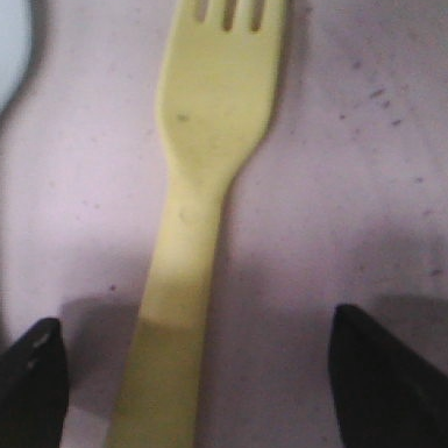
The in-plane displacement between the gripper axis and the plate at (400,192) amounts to 0.043 m to the right and 0.028 m up.
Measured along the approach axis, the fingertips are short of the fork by 0.030 m.
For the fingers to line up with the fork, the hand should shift 0.003 m to the right.
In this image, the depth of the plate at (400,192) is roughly 0.127 m.
